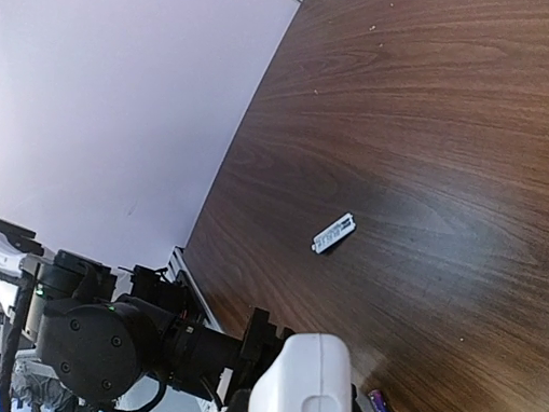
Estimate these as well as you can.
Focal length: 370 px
Question: i need the depth for the point at [32, 100]
(A) 665 mm
(B) 1041 mm
(C) 1629 mm
(D) 2551 mm
Answer: A

Question: Depth estimate for the point at [513, 120], please.
(A) 469 mm
(B) 149 mm
(C) 264 mm
Answer: C

Question: Which one is deeper in the image, the point at [474, 369] or the point at [57, 81]?
(A) the point at [474, 369]
(B) the point at [57, 81]
Answer: B

Question: Range to the point at [136, 164]?
(A) 407 mm
(B) 800 mm
Answer: B

Question: What's the camera depth reading for the point at [154, 231]?
(A) 1698 mm
(B) 854 mm
Answer: B

Question: What depth does the camera see the point at [345, 177] at?
(A) 2521 mm
(B) 437 mm
(C) 784 mm
(D) 1405 mm
Answer: B

Question: Estimate, in the real 3D scene, the distance from the point at [474, 369] to the point at [136, 164].
(A) 770 mm
(B) 533 mm
Answer: A

Question: How far is it from the point at [513, 120] over to the point at [345, 177]?
(A) 214 mm
(B) 665 mm
(C) 378 mm
Answer: A

